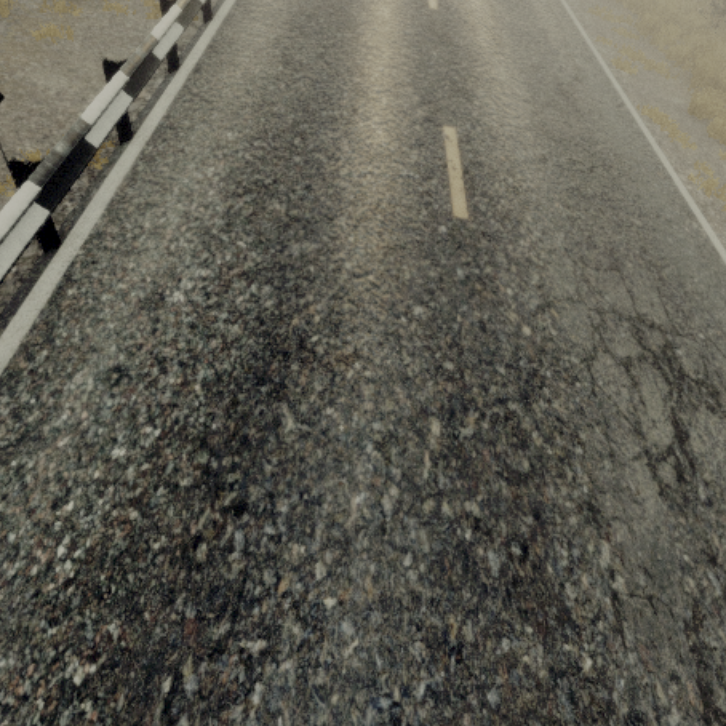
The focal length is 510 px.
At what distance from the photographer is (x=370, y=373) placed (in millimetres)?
4115

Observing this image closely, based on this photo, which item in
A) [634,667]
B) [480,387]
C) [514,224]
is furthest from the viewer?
[514,224]

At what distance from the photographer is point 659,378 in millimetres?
4649

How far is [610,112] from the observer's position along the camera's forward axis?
9.14 meters

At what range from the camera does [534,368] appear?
14.6 feet

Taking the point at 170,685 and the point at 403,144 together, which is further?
the point at 403,144

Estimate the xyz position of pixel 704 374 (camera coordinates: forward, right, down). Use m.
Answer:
(4.82, 3.32, 0.13)

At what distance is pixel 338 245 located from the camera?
17.1ft

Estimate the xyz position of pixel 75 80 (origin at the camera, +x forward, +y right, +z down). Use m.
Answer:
(7.12, -3.63, -3.54)

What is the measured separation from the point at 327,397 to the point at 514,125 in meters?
6.01

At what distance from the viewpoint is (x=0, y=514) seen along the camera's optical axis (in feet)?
9.99

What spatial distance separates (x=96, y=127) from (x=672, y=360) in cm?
577

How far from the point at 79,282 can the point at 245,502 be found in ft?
8.32

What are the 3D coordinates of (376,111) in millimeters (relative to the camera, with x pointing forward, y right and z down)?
(7375, 209, -3387)

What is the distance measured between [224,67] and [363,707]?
802 cm

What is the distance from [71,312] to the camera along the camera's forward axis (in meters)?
4.21

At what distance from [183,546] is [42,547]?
2.52 ft

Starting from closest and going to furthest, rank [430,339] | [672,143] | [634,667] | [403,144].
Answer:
[634,667] → [430,339] → [403,144] → [672,143]

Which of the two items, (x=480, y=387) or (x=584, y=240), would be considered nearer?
(x=480, y=387)

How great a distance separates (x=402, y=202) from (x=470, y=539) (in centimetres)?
397

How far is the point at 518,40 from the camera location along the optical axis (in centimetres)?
1068

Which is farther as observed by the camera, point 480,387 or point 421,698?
point 480,387

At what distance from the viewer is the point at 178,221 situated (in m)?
5.16
